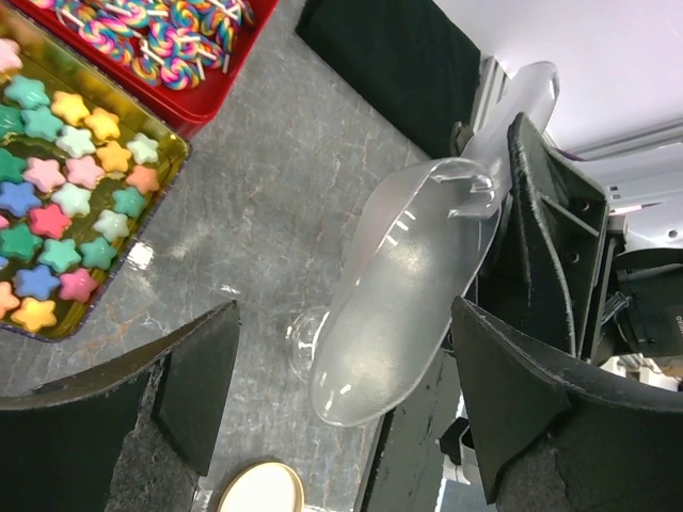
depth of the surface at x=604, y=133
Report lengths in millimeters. Approx. 815 millimeters.
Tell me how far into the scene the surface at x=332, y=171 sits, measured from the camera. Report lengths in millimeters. Approx. 475 millimeters.
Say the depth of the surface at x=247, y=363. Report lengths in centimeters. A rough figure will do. Approx. 38 centimeters.
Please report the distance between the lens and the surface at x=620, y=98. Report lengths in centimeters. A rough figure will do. Approx. 73 centimeters.
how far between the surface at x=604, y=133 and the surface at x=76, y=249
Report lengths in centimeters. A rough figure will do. Approx. 90 centimeters.
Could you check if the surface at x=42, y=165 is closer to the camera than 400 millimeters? Yes.
